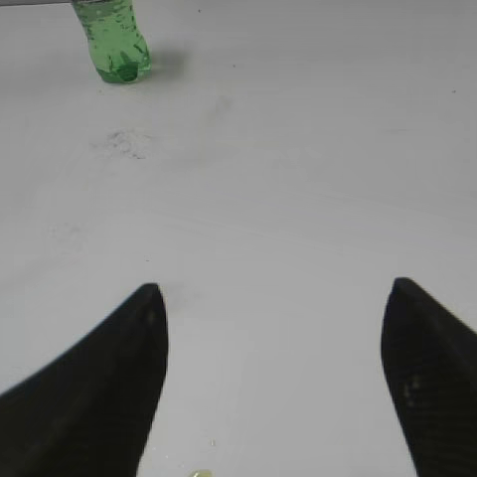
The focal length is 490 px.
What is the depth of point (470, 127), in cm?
47.9
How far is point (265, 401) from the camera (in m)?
0.329
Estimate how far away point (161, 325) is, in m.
0.113
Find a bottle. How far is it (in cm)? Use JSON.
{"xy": [118, 52], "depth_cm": 50.6}
